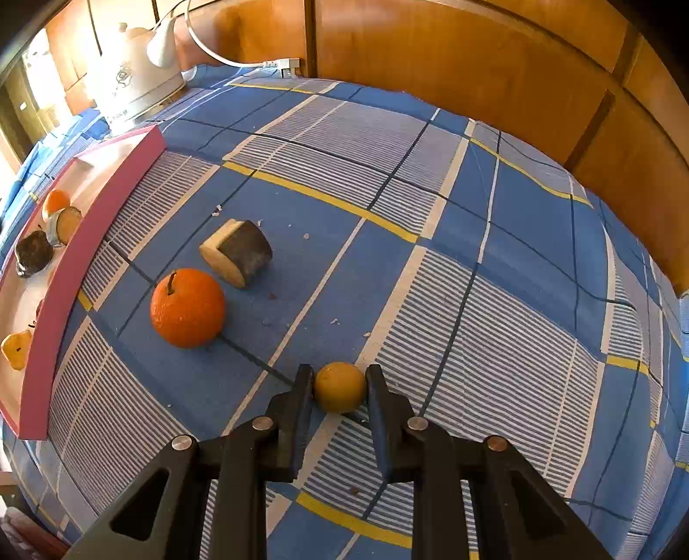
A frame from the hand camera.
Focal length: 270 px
Distance of the surface at (179, 216) relative to the surface at (365, 392)? 0.172 metres
What's the length of the vector from the surface at (549, 169) to the surface at (364, 309)? 0.279 metres
Find the distance between the surface at (295, 230) and the surface at (403, 288). 0.074 metres
What's the distance to the surface at (231, 391) from the camera position? 0.114 metres
What's the distance to the surface at (403, 288) from the camera position? 0.145 metres
please estimate depth for the surface at (295, 230) 0.162 metres
Which is nearest the camera out of the surface at (364, 309) and the surface at (179, 216)? The surface at (364, 309)
Could you check which is nearer to the camera, the surface at (365, 392) or the surface at (549, 169)? The surface at (365, 392)
